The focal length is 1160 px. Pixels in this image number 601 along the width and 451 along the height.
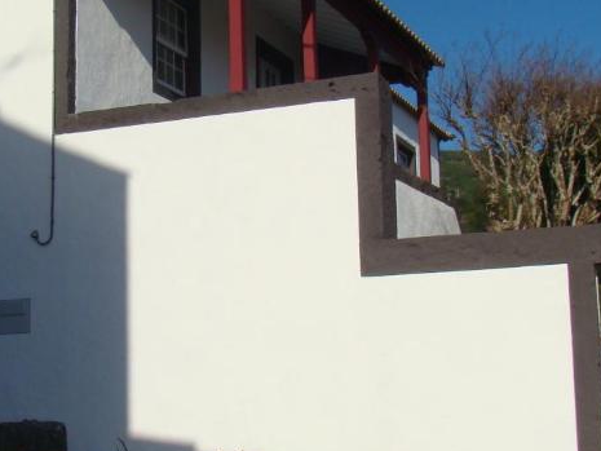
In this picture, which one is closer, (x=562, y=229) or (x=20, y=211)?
(x=562, y=229)

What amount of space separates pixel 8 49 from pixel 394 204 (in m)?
4.31

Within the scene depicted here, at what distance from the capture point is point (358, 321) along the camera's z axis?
885cm

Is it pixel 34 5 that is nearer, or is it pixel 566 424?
pixel 566 424

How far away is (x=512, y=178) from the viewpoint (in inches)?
589

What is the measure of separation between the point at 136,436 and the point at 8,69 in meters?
3.85

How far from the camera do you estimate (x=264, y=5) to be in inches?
577

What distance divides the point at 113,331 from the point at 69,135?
6.23 feet

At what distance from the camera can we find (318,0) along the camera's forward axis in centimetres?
1410

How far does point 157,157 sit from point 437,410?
10.9ft

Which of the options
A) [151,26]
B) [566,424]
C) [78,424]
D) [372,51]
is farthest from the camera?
[372,51]

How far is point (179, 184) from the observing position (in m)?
9.84

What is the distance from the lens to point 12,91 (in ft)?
35.9

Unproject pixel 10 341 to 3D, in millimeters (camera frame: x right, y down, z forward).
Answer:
(-2655, 1067, 10445)

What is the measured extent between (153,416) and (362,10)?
22.4ft

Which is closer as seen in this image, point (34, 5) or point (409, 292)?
point (409, 292)

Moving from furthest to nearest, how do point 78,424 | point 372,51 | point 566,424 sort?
point 372,51
point 78,424
point 566,424

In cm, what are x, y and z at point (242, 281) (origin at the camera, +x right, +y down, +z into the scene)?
(-48, 45, 940)

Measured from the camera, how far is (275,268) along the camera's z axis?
9286mm

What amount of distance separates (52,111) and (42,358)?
2294mm

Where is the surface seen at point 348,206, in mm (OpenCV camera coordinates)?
(371, -152, 9086)

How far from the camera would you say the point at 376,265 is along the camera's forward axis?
8821mm

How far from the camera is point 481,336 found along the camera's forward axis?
839 cm
